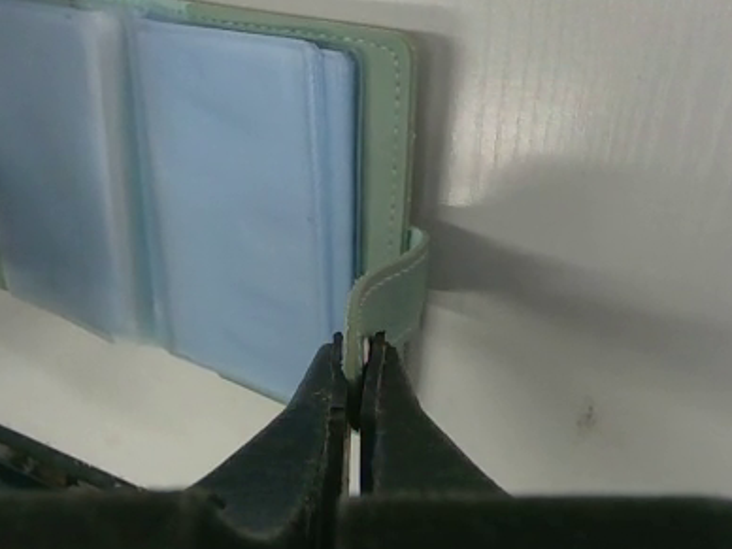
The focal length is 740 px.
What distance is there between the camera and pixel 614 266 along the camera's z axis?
15.3cm

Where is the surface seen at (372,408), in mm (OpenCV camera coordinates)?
(1, 19, 108)

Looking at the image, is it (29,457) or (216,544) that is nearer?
(216,544)

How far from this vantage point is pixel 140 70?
18.4 cm

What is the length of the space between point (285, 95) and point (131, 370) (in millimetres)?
124

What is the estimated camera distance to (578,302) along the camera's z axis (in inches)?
6.30

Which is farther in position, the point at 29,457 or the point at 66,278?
the point at 29,457

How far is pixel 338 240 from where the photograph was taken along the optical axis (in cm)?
17.0

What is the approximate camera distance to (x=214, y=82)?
172mm

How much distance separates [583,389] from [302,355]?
0.232 feet

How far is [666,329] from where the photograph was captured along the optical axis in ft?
0.501

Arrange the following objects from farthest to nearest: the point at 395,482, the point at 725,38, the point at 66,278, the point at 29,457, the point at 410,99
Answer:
the point at 29,457 → the point at 66,278 → the point at 410,99 → the point at 725,38 → the point at 395,482

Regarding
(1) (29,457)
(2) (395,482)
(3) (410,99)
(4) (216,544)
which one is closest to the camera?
(4) (216,544)

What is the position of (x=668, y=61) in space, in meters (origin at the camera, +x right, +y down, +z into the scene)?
(0.056, -0.039, 0.133)

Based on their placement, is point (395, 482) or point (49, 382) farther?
point (49, 382)

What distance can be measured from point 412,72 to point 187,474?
0.537 feet

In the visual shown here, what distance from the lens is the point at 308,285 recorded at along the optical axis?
18.0 cm

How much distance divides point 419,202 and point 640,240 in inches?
1.94

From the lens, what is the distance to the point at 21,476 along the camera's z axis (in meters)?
0.318

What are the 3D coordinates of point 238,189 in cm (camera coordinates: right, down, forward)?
(-3.1, -2.1, 18.0)

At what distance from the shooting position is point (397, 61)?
15.1cm

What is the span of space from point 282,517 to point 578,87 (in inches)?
4.19

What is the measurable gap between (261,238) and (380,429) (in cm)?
9.3
